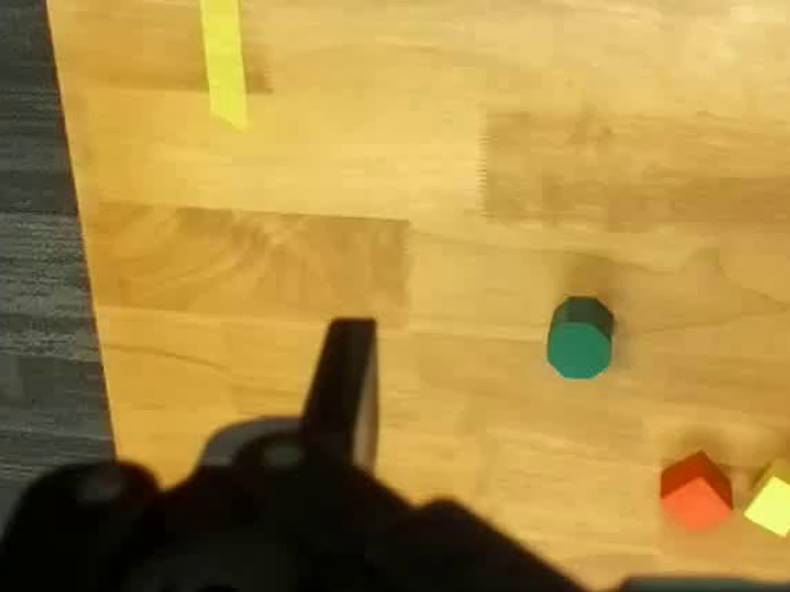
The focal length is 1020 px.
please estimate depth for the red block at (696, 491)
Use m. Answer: 0.628 m
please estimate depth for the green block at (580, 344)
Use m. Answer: 0.595 m
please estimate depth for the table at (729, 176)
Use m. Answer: 0.584 m
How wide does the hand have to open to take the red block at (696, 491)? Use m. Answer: 0.045 m
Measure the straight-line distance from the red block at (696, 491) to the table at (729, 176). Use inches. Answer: 7.8 in
